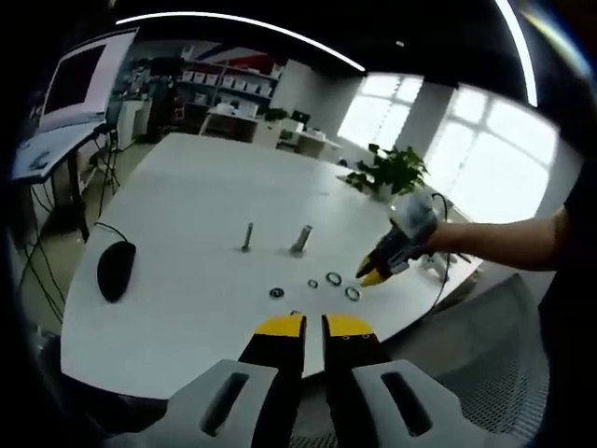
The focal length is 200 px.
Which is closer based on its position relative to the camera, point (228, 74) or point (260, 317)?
point (260, 317)

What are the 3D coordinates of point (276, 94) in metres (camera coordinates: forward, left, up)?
(4.531, 0.935, 3.688)

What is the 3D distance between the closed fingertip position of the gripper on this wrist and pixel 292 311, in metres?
0.189

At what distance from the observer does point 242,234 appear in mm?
399

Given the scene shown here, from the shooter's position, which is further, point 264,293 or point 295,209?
point 295,209

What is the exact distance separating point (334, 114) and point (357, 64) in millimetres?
1485

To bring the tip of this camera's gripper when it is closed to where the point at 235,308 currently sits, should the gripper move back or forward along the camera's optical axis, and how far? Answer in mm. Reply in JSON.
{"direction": "forward", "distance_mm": 133}

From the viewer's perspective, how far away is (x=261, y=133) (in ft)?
9.185

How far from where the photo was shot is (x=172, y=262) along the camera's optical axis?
0.266 m

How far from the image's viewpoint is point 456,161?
203.8 centimetres

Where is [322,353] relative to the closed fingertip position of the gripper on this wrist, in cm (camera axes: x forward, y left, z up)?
(12.2, -2.0, -13.1)

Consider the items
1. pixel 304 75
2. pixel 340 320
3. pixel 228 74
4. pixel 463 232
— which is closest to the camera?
pixel 340 320

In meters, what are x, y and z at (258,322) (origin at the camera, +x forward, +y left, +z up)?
(0.254, 0.074, -0.135)

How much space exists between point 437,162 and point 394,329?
2810mm

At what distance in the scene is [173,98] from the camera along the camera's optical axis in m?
2.874

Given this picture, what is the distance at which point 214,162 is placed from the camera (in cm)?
66.0

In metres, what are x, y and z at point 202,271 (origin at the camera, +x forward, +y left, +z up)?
(0.284, 0.175, -0.070)

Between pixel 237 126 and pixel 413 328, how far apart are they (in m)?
5.110

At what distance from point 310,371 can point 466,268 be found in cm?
102.5

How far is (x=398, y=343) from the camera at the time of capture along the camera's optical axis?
30.2 cm

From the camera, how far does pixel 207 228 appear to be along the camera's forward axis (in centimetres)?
37.0

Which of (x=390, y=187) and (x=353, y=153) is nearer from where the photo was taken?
(x=390, y=187)

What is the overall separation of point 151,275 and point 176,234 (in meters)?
0.110

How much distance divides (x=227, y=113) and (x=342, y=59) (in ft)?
10.229

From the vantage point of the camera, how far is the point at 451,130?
204.7cm

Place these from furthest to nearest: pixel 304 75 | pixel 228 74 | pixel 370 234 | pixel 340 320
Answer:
pixel 304 75 → pixel 228 74 → pixel 370 234 → pixel 340 320

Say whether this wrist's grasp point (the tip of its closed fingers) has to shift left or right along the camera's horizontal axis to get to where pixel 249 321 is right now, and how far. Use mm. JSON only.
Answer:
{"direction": "left", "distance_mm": 83}
